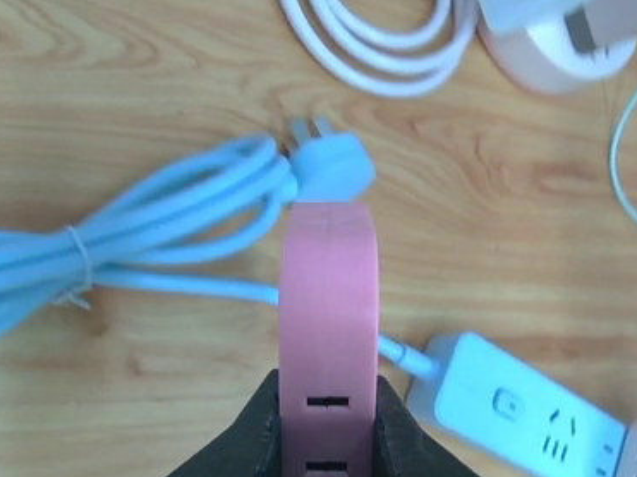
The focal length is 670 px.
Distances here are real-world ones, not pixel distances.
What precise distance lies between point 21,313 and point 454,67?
0.758 ft

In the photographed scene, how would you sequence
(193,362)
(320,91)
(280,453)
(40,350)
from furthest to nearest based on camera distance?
1. (320,91)
2. (193,362)
3. (40,350)
4. (280,453)

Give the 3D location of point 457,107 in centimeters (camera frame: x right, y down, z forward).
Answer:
(7.1, -6.6, 34.7)

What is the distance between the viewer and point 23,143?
25.0 centimetres

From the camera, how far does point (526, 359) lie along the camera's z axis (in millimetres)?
343

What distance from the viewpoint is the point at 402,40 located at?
324 millimetres

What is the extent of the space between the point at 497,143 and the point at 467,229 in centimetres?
5.2

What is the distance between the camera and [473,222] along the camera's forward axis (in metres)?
0.341

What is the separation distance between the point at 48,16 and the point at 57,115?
0.038 m

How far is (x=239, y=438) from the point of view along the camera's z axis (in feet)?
0.347

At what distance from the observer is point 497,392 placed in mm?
296

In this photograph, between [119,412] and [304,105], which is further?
[304,105]

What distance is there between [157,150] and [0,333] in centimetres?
9.2

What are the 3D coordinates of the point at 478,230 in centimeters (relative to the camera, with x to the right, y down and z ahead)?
(8.1, -0.4, 34.1)

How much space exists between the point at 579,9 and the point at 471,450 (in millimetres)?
223

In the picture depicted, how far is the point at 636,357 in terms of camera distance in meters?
0.382

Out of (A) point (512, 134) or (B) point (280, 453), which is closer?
(B) point (280, 453)

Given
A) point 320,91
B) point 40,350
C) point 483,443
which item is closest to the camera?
point 40,350

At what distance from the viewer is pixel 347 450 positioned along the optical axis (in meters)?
0.111

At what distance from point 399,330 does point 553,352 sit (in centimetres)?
10.0

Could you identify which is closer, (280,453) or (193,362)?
(280,453)

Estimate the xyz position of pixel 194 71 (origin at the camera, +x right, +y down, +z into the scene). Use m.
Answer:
(-0.051, -0.068, 0.285)

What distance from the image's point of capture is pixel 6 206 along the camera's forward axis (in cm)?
24.3
